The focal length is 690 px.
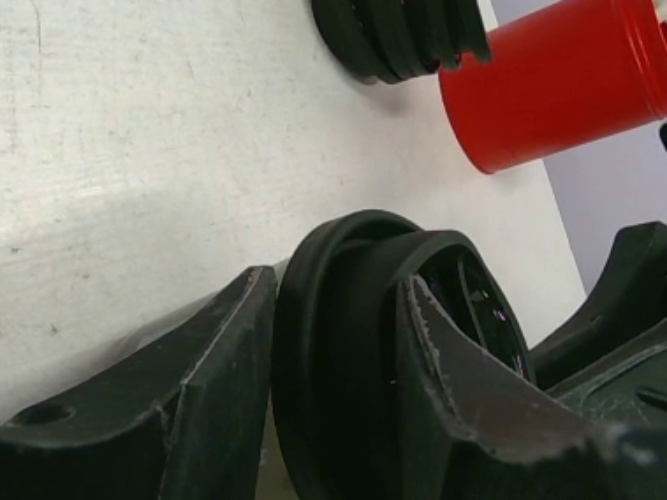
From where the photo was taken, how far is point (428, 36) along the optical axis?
13.85 inches

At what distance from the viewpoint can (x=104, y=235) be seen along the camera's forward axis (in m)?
0.224

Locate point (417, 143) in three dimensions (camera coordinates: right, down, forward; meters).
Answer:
(0.055, -0.069, 0.447)

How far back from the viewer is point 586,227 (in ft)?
2.429

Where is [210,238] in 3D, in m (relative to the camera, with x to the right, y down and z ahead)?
(-0.046, -0.005, 0.264)

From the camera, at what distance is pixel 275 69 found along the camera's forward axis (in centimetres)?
32.7

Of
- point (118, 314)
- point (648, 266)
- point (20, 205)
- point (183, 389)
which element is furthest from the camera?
point (648, 266)

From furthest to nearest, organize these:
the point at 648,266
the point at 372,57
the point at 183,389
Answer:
the point at 372,57, the point at 648,266, the point at 183,389

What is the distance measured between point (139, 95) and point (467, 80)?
30.6cm

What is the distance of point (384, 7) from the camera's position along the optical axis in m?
0.348

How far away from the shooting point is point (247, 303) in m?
0.122

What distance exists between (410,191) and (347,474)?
289 mm

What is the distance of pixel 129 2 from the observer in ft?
0.842

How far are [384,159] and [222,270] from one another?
16.5 cm

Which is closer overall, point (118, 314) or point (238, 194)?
point (118, 314)

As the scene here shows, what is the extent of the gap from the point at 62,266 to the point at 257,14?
173mm

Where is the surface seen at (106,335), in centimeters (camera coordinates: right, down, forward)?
(-7.0, 2.6, 21.6)

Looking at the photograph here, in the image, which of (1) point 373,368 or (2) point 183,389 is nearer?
(2) point 183,389

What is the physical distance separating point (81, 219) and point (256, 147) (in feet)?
0.329

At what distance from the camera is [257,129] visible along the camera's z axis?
305mm

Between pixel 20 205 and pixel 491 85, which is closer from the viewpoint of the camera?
pixel 20 205

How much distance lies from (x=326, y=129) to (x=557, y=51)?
204mm

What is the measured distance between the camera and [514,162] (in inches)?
20.77
